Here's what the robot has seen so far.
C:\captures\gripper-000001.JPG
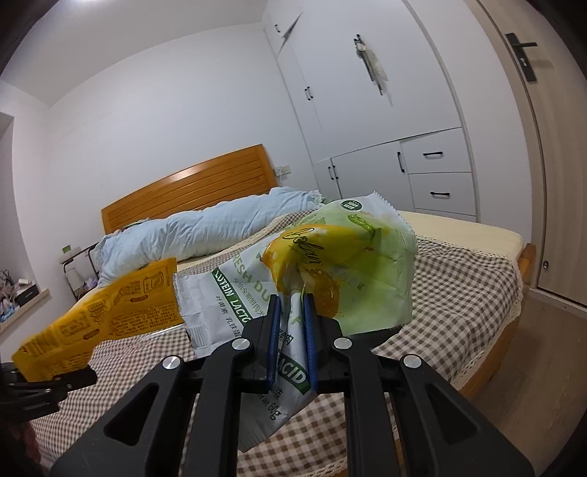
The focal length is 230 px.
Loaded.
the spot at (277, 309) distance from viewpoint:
101 mm
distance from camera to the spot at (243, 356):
71 mm
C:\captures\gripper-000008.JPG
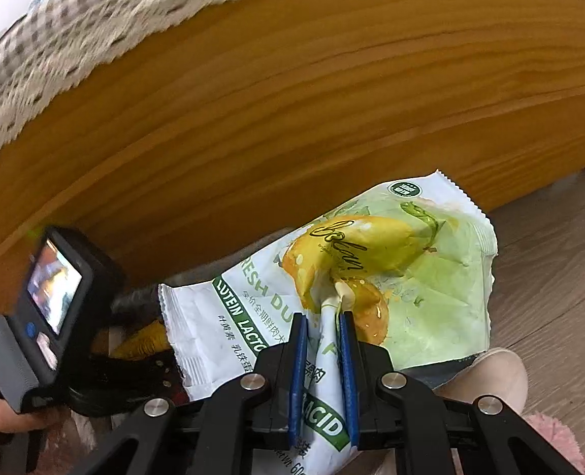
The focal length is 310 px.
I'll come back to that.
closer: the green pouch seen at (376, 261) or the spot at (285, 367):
the spot at (285, 367)
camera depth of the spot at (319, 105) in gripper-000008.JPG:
183 mm
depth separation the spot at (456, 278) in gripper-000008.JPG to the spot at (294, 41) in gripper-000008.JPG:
36 mm
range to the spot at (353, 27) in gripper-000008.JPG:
141 mm
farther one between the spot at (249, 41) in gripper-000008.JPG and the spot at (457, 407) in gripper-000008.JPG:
the spot at (249, 41) in gripper-000008.JPG
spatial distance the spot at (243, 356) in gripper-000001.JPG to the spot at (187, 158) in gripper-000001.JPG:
2197 mm
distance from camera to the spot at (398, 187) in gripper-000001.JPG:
1212 mm
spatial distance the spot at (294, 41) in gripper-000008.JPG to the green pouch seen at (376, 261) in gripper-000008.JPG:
121 mm
